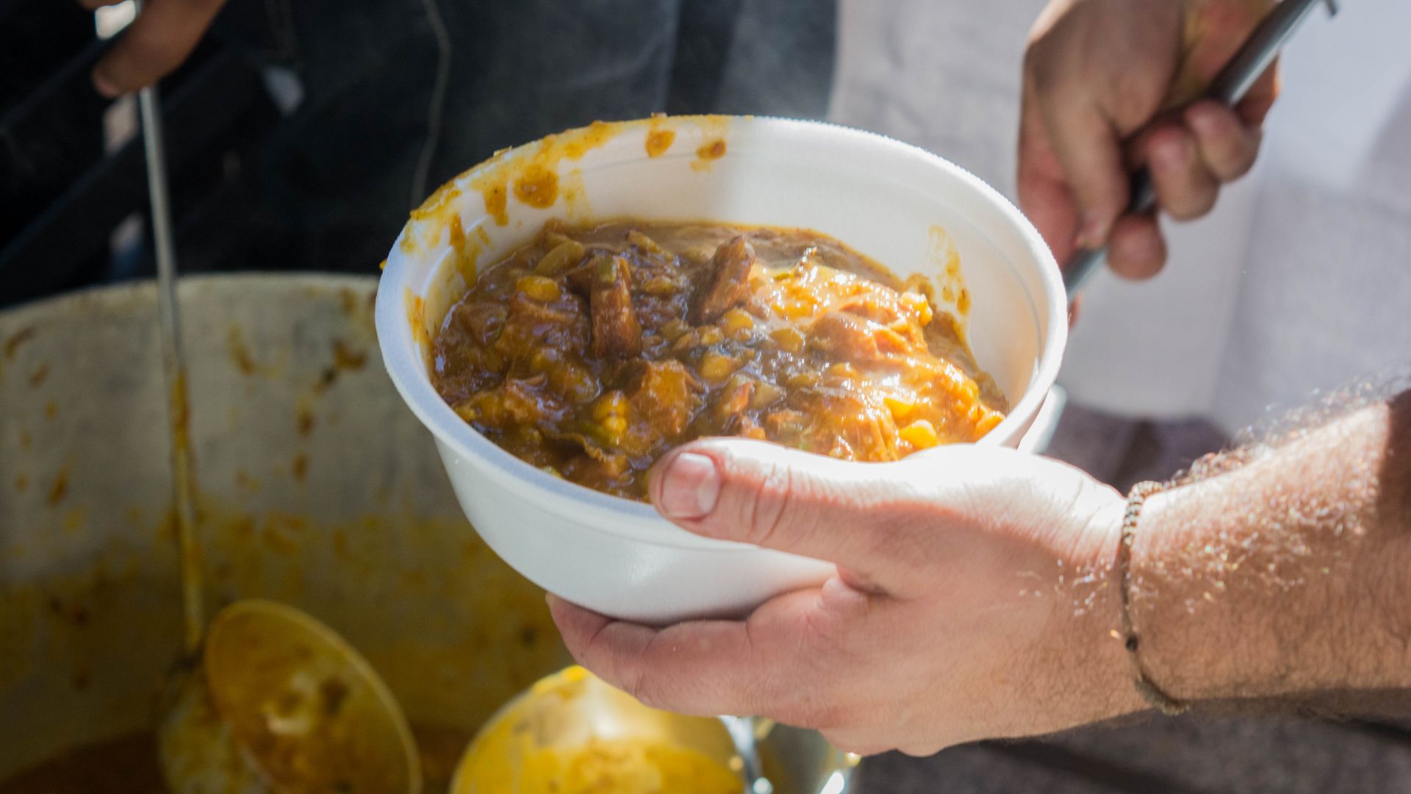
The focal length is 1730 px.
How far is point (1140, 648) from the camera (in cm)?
43.0
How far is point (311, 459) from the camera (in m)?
0.660
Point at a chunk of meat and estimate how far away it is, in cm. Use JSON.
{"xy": [614, 308], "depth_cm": 42.3}
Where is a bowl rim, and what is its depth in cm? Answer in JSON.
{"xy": [645, 512], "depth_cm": 37.4}
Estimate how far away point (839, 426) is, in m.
0.408
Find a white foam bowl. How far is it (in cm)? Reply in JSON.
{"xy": [722, 191], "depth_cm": 46.1}
